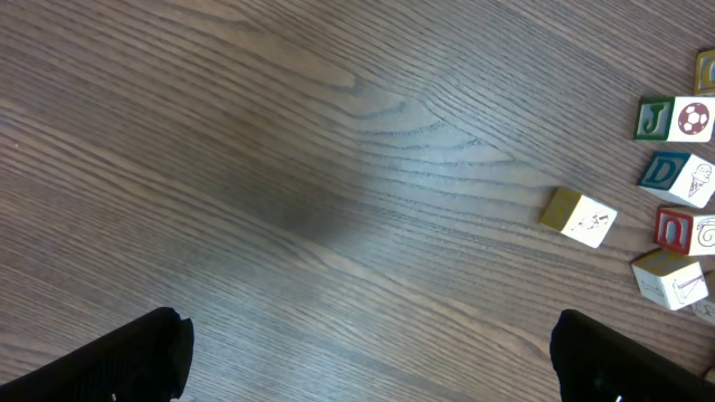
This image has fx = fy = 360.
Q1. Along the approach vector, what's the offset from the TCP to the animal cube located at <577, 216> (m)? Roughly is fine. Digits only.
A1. 0.15

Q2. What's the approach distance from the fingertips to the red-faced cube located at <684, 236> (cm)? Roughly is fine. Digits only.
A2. 16

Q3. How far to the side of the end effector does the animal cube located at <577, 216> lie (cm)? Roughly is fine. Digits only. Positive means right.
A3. 15

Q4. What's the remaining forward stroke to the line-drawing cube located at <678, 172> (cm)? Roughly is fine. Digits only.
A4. 16

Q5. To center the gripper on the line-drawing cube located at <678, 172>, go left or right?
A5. right

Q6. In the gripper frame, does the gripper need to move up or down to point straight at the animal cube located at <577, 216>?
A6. down

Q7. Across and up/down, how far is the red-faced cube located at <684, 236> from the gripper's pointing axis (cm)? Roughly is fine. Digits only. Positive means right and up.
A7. (24, -7)

